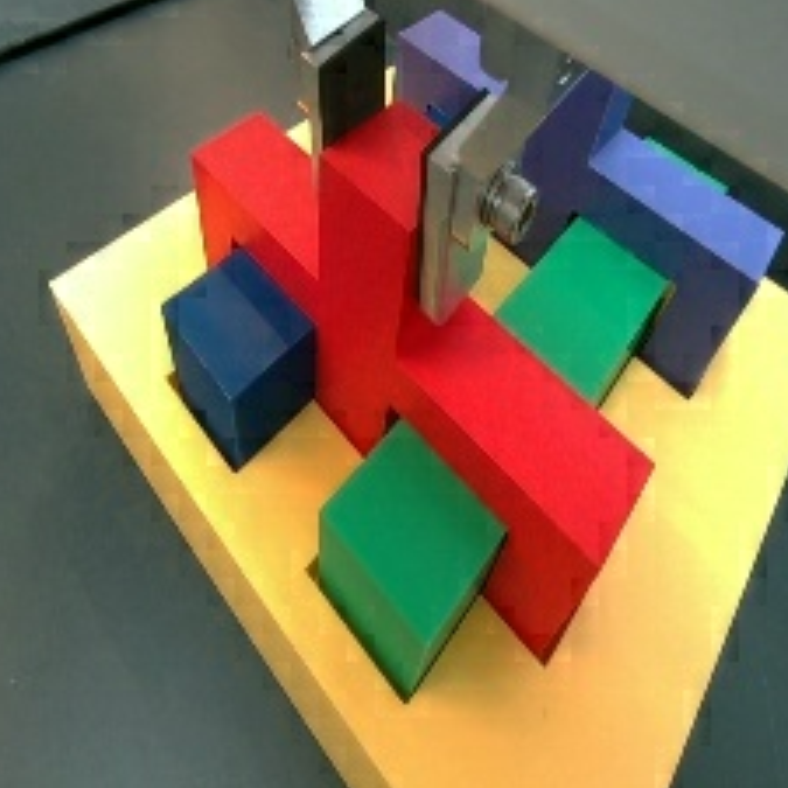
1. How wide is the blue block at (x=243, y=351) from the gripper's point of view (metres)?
It's about 0.046 metres across.
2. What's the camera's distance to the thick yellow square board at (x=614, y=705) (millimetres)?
I'd say 149 millimetres.
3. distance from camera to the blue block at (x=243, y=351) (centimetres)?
Close to 16.3 centimetres.
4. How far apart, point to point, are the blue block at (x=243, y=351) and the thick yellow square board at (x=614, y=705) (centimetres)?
About 12.8 centimetres apart.
